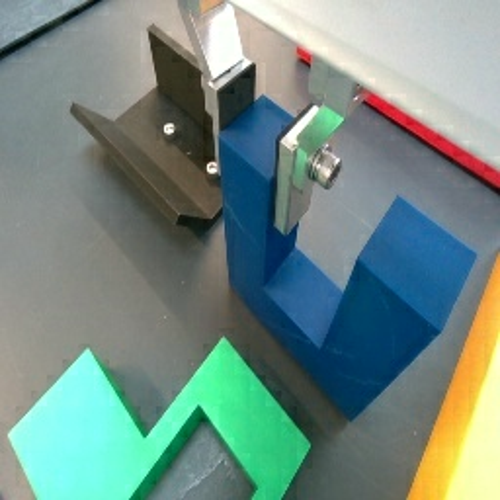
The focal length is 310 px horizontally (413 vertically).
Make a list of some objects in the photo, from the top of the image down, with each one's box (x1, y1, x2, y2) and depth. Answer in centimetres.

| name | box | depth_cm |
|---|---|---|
| black metal bracket | [70, 25, 223, 223] | 25.9 |
| red strip | [297, 47, 500, 188] | 26.0 |
| yellow block | [408, 256, 500, 500] | 14.2 |
| green zigzag block | [10, 338, 311, 500] | 14.7 |

